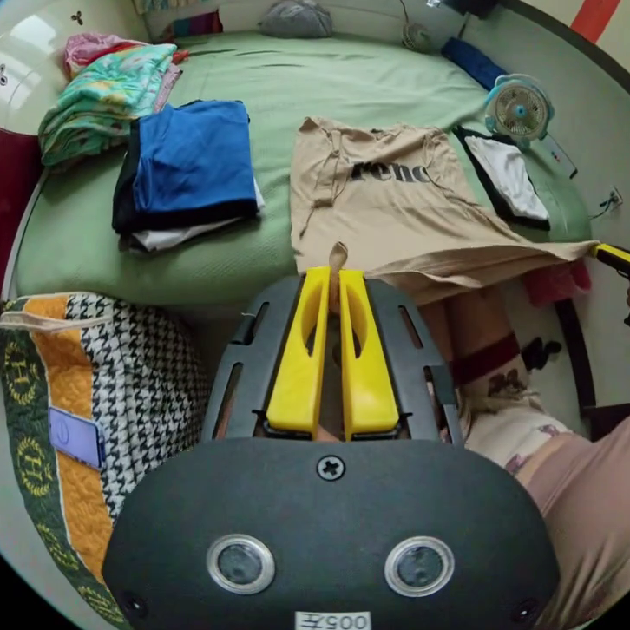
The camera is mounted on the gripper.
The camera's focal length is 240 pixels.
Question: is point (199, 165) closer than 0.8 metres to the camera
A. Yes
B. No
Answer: A.

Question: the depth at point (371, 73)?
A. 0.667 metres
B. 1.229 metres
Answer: A.

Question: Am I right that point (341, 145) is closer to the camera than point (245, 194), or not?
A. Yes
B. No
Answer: B.

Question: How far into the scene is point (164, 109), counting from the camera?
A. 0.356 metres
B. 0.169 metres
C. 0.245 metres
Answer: A.

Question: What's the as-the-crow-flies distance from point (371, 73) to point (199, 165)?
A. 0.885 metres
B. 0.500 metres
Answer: A.

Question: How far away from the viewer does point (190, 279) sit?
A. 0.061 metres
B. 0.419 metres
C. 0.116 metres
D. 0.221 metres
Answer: B.

